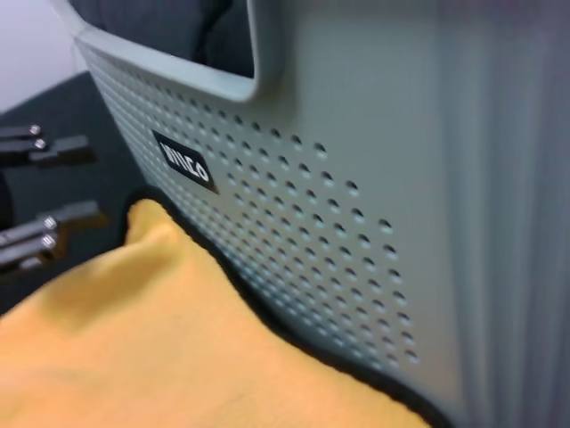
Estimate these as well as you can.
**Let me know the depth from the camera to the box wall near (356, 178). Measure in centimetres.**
~16.3 cm

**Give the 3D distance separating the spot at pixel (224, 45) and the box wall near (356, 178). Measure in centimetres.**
~6.6 cm

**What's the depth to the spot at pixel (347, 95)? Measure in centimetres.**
~14.3 cm

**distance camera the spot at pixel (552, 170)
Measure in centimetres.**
~11.5 cm

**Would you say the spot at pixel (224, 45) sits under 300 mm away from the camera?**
yes

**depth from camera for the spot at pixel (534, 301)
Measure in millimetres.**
~143 mm

